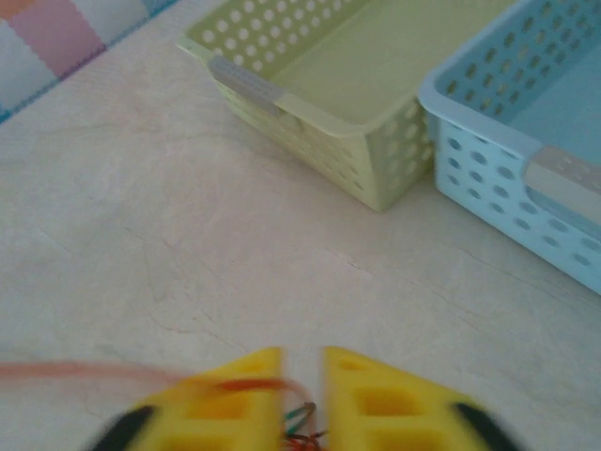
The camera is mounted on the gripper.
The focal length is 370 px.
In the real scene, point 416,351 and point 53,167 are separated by 404 mm, point to point.
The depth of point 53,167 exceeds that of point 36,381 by 144 mm.
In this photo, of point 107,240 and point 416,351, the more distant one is point 107,240.
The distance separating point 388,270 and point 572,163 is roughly 112 mm.
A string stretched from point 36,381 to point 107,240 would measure 113 mm.
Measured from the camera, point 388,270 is 222 mm away.
